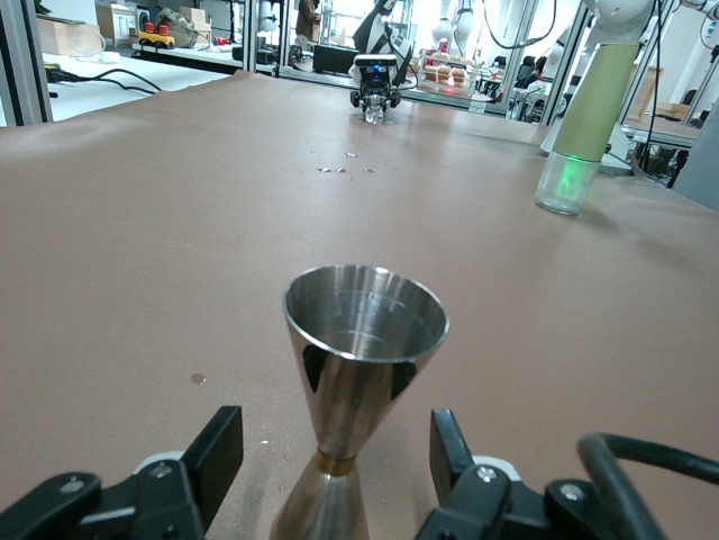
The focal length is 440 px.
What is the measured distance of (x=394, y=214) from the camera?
54.5 cm

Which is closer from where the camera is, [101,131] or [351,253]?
[351,253]

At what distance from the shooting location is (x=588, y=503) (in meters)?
0.098

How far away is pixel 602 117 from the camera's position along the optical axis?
0.594 m

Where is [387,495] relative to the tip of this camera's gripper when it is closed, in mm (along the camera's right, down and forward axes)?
(22, 42, 40)

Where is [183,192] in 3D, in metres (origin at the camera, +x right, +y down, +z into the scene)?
(-0.203, -0.093, 0.493)

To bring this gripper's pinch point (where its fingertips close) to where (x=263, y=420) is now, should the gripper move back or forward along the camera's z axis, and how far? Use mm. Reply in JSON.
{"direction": "forward", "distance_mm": 67}

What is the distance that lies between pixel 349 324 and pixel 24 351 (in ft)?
0.704

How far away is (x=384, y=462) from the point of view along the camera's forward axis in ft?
0.722

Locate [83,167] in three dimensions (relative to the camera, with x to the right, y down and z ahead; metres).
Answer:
(-0.333, -0.128, 0.515)

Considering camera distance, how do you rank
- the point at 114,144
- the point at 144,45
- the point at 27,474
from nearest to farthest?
the point at 27,474, the point at 114,144, the point at 144,45

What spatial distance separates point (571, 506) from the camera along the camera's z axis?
0.317ft

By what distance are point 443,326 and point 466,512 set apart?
50 millimetres

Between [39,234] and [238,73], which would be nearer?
[39,234]

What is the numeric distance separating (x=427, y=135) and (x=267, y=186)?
2.084 ft

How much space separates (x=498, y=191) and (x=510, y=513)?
67.1cm

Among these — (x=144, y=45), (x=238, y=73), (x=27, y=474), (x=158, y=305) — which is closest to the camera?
(x=27, y=474)

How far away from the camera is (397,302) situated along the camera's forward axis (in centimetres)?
14.2

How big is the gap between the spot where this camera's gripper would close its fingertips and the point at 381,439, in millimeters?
76

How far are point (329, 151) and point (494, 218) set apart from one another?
33.6 cm

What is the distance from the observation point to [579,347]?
34.4cm

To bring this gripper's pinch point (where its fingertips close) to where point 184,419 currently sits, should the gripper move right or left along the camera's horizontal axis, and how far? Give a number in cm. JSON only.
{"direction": "left", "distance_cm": 8.1}

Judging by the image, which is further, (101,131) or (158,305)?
(101,131)

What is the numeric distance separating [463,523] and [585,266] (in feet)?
1.558

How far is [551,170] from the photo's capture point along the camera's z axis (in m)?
0.664

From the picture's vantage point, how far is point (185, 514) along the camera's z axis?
0.088 metres

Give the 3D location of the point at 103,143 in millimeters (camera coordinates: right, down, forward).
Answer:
(-365, -185, 609)
